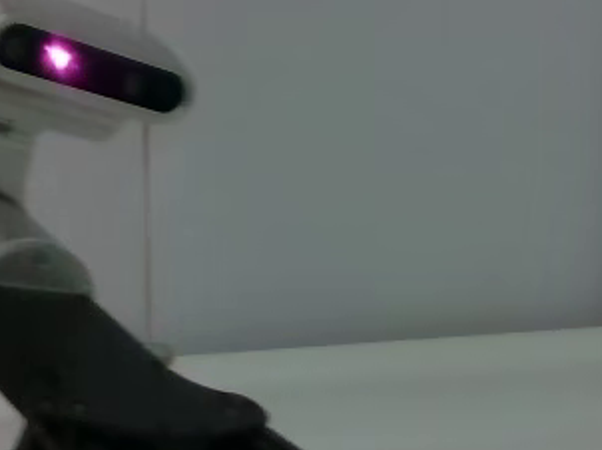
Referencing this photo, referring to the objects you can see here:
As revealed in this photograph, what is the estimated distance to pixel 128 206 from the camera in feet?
2.578

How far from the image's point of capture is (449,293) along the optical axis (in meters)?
0.890

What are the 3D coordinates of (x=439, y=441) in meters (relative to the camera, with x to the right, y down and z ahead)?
(0.075, 0.117, 0.644)

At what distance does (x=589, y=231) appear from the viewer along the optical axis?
0.925m

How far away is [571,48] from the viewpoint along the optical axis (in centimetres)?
88.3

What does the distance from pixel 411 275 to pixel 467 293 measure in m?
0.051

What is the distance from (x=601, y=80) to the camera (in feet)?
2.946

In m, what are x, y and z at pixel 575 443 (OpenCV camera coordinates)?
(0.149, 0.119, 0.645)

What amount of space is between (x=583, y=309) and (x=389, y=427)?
327 millimetres

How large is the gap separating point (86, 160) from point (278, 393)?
0.192m

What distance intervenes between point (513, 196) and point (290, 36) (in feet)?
0.700

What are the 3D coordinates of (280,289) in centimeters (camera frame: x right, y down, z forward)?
(-1.5, 4.5, 83.7)

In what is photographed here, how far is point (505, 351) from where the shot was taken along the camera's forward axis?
0.842 metres

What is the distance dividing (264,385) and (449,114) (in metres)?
0.250

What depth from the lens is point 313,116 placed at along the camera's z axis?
821mm

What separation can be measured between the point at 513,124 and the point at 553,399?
0.777 feet

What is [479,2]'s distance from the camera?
84.8cm

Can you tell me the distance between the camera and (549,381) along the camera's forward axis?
76.7 cm

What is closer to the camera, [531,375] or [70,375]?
[70,375]

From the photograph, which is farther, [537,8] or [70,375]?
[537,8]

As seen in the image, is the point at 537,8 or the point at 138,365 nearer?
the point at 138,365
